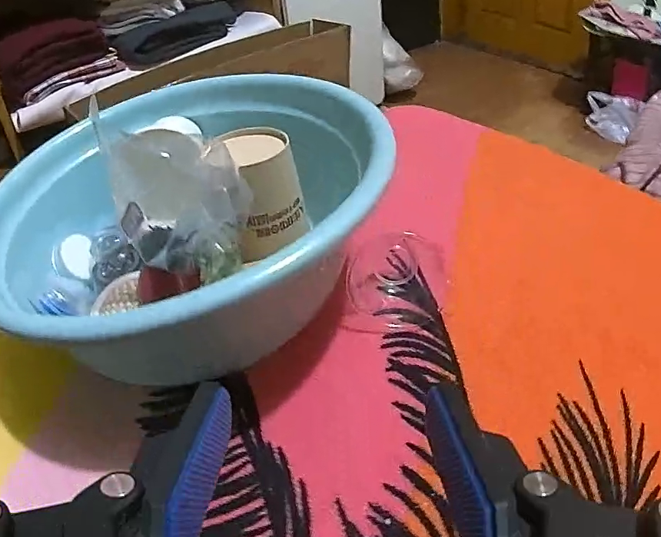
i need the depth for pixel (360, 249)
33.3cm.
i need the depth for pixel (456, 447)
9.1cm.
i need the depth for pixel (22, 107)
85.7cm.
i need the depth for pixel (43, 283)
27.6cm.
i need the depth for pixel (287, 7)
122.7cm.
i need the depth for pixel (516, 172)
39.1cm.
